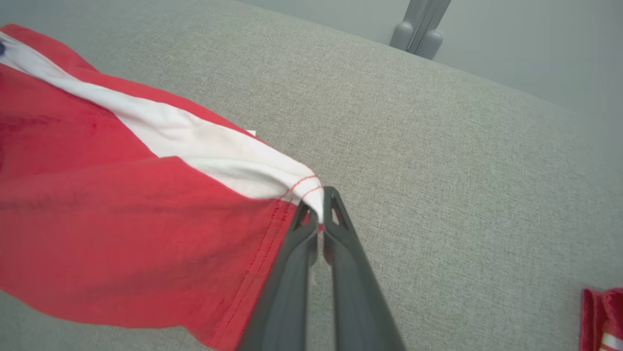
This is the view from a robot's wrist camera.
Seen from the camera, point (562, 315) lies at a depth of 18.0 cm.
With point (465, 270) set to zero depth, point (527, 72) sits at 31.2 cm.
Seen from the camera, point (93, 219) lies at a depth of 16.5 cm.
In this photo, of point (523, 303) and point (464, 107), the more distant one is point (464, 107).
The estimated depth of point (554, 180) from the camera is 23.1 cm.
